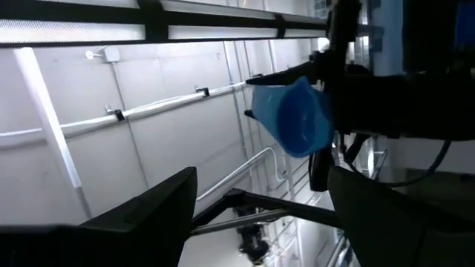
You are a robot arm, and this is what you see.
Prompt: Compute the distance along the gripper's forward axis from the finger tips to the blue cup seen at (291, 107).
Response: Around 80 mm to go.

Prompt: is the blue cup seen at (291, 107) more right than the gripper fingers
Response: yes

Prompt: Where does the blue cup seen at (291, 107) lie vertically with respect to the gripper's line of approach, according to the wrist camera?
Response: Move 12 mm up.

